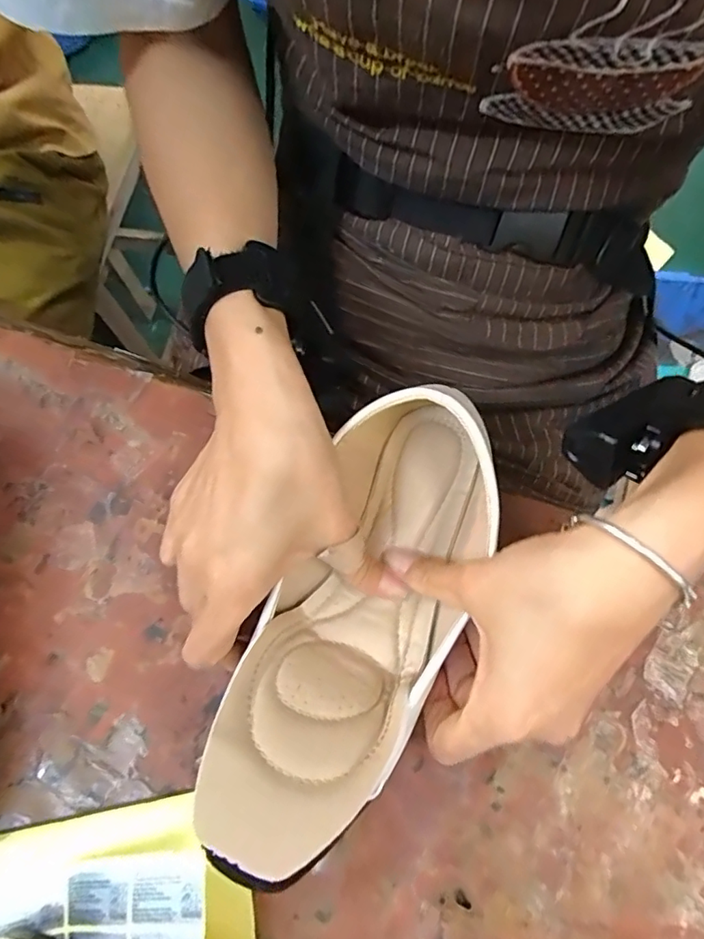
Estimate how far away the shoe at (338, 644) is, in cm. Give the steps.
Edge pixels: (465, 394), (248, 887)
Real size across the line of sight ≈ 25.2 cm
Size in the image = sqrt((465 - 248)^2 + (887 - 394)^2) = 539 px
Focal length ≈ 530 px
Distance from the camera = focal length * real size / size in the image = 530 * 25.2 / 539 = 24.8 cm
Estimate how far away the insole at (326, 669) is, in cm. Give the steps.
Edge pixels: (464, 398), (247, 884)
Real size across the line of sight ≈ 25.1 cm
Size in the image = sqrt((464 - 247)^2 + (884 - 398)^2) = 532 px
Distance from the camera = focal length * real size / size in the image = 530 * 25.1 / 532 = 25.0 cm
